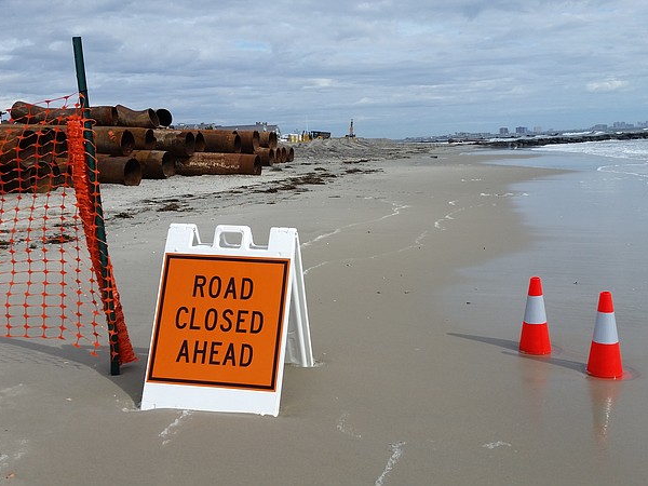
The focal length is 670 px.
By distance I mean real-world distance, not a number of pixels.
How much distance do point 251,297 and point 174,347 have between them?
1.67 ft

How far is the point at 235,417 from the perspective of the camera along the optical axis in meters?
3.59

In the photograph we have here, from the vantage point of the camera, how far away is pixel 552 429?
11.0 ft

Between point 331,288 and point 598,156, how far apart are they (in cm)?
3550

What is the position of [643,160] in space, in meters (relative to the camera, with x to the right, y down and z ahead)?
(15.02, -3.89, 31.06)

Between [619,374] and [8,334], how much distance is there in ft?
14.0

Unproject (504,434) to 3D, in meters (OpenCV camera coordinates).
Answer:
(0.90, 0.95, 3.31)

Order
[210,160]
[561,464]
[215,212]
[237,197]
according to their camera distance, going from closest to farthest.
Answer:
1. [561,464]
2. [215,212]
3. [237,197]
4. [210,160]

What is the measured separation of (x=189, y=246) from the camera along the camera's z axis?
13.1 ft

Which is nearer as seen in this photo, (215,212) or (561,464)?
(561,464)

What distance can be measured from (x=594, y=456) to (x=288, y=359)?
1.97 m

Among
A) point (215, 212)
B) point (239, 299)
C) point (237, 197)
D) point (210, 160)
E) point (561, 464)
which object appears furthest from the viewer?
point (210, 160)

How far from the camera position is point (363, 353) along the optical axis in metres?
4.57

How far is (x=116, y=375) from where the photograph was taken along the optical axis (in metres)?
4.22

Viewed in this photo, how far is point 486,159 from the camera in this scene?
37.7 metres

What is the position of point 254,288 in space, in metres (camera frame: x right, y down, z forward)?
(-0.39, 0.26, 3.85)

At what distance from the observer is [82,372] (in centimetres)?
431

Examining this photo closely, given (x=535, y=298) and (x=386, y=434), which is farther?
(x=535, y=298)

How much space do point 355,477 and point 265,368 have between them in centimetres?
93

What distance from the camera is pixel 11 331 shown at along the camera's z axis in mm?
5222

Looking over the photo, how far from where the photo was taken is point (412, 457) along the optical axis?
3.10 m

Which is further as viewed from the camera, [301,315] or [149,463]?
[301,315]

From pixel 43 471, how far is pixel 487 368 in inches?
102
